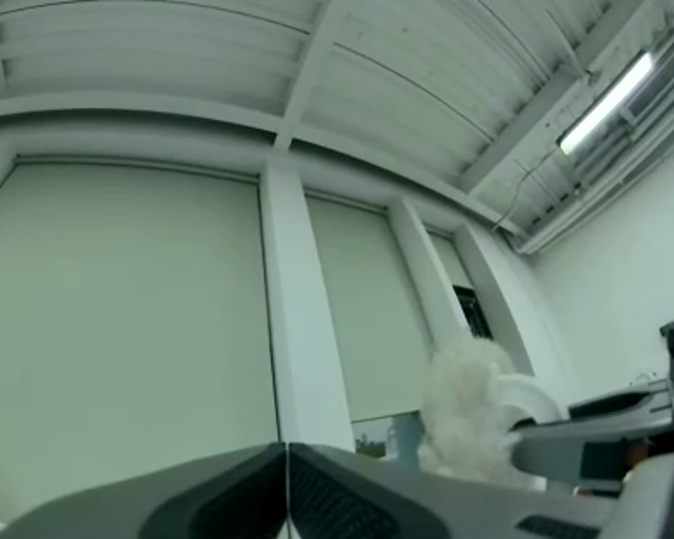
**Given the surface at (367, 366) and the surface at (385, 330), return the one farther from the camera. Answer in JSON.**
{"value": "surface at (385, 330)"}

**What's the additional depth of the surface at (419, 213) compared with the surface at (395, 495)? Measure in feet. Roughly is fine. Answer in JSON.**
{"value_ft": 6}

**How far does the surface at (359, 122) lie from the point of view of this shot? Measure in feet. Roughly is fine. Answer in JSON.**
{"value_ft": 5}

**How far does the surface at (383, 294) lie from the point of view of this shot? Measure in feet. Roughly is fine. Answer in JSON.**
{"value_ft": 5}

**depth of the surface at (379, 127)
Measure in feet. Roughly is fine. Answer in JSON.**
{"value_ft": 5}

